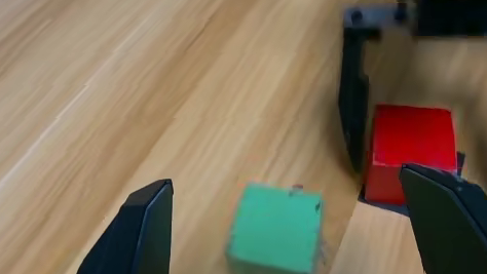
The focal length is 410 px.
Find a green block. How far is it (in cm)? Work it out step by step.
Pixel: (275, 238)
Opposite edges: (231, 226), (320, 246)
Apparent size = √((320 - 231)² + (246 - 226)²) = 91 px
Actual size ≈ 4.3 cm
Depth = focal length · actual size / apparent size = 410 · 4.3 / 91 = 19.4 cm
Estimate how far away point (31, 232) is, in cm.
25.4
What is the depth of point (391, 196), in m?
0.23
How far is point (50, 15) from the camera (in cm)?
37.7
